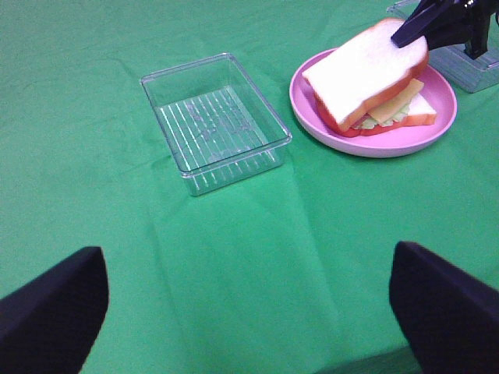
The gripper's remaining advance to be level with the plate at (404,140) is 0.356 m.
The left-right offset of the plate at (404,140) with respect to the end effector is 0.199 m right.
